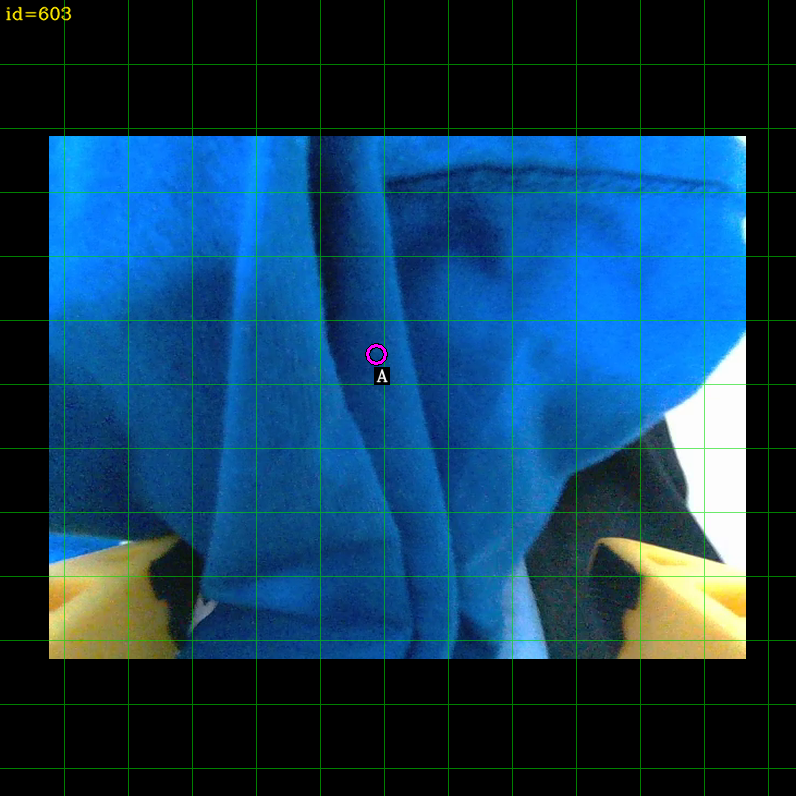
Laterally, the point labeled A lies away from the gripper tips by 0.1 inches to the left.
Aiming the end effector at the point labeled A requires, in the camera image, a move up.
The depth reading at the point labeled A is 2.4 inches.
